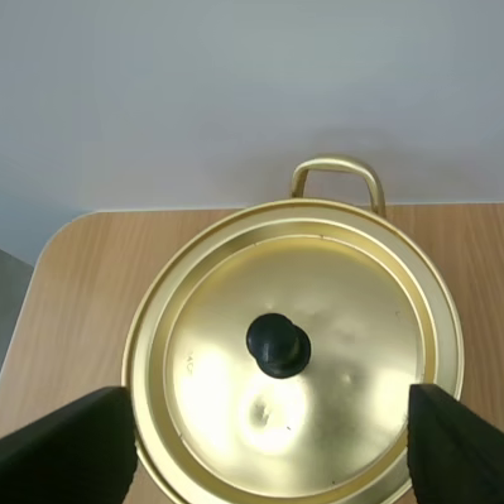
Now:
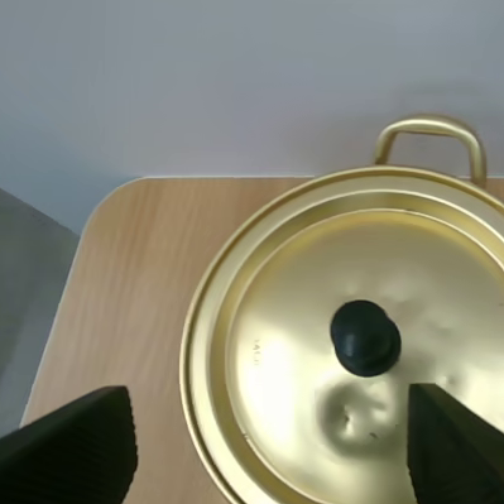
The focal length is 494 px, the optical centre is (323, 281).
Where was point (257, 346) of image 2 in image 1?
[190, 358]
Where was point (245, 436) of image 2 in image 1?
[181, 437]
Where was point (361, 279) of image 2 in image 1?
[279, 296]
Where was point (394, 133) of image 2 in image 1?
[305, 170]
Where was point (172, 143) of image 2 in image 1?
[118, 180]
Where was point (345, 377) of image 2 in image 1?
[265, 380]
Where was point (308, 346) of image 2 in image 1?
[237, 357]
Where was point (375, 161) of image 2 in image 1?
[291, 194]
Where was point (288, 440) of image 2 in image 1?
[218, 438]
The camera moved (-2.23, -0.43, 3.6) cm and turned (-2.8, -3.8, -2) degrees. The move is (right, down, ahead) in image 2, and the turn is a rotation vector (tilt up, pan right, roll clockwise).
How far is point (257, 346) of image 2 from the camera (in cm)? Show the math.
Same point in image 1: (190, 358)
Lens distortion: small
Without the rotation = (190, 358) rotated by (2.8, 3.8, 2) degrees = (223, 328)
Parallax in x = 223 − 257 = -34 px
Pixels from centre = 223 − 323 = -100 px
Depth = (focal length × move right − pixels from centre × move ahead) / parallax = (494 × (-2.23) − (-100) × 3.6) / (-34) = (-1101.62 − (-360)) / (-34) = -741.62 / (-34) = 21.8 cm
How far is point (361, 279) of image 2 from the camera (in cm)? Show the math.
Same point in image 1: (279, 296)
Lens distortion: small
Without the rotation = (279, 296) rotated by (2.8, 3.8, 2) degrees = (312, 271)
Parallax in x = 312 − 361 = -49 px
Pixels from centre = 312 − 323 = -11 px
Depth = (focal length × move right − pixels from centre × move ahead) / parallax = (494 × (-2.23) − (-11) × 3.6) / (-49) = (-1101.62 − (-39.6)) / (-49) = -1062.02 / (-49) = 21.7 cm
